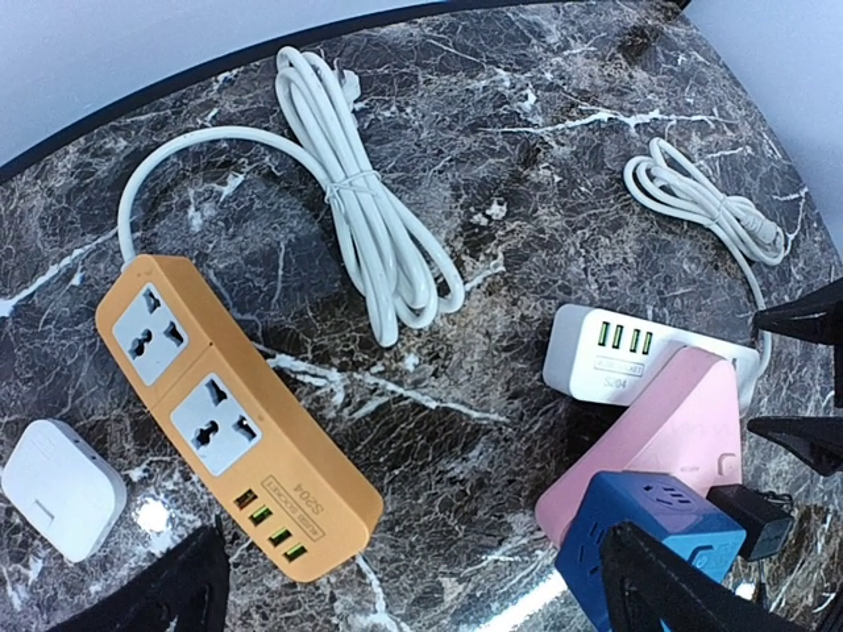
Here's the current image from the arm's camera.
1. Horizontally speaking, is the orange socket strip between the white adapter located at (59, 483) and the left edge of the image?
No.
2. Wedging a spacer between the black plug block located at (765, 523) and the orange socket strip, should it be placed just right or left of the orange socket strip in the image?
Right.
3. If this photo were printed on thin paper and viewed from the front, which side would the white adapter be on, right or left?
Left.
